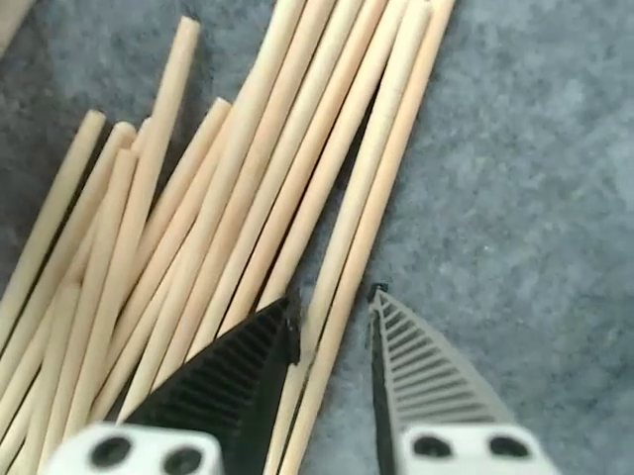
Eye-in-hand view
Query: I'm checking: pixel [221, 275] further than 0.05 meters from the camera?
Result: Yes.
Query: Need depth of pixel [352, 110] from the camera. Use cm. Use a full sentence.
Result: Pixel [352, 110] has a depth from the camera of 10.8 centimeters.
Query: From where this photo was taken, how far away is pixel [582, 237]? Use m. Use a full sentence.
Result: The camera sees pixel [582, 237] at a depth of 0.115 meters.
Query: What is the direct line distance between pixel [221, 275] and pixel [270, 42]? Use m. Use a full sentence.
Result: The distance of pixel [221, 275] from pixel [270, 42] is about 0.060 meters.
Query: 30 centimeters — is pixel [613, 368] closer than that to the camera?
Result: Yes.
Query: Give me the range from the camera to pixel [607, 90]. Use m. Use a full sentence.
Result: Pixel [607, 90] appears at a camera distance of 0.105 meters.
